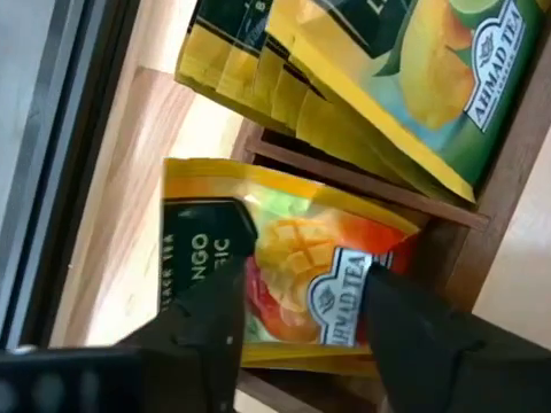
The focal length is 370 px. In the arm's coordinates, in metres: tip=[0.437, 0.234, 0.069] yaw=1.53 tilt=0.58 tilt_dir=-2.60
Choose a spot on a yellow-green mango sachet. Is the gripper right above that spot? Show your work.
Yellow-green mango sachet: at (287, 270)
Going straight down, the gripper lands at: (307, 274)
Offset right in the picture ≈ -0.002 m
Offset up in the picture ≈ 0.002 m
Picture right, in the arm's axes = (cos(yaw), sin(yaw)) = (cos(1.53), sin(1.53)) = (0.041, 0.999)
Picture up, in the arm's axes = (-sin(yaw), cos(yaw)) = (-0.999, 0.041)
Move = offset right * picture right + offset up * picture up = -0.002 * (0.041, 0.999) + 0.002 * (-0.999, 0.041) = (-0.002, -0.002) m
Target = tip + move = (0.437, 0.234) + (-0.002, -0.002) = (0.435, 0.232) m
Distance to move = sqrt((-0.002)^2 + (-0.002)^2) = 0.003 m
Lined up (within 0.02 m)? 0.003 < 0.02, so yes
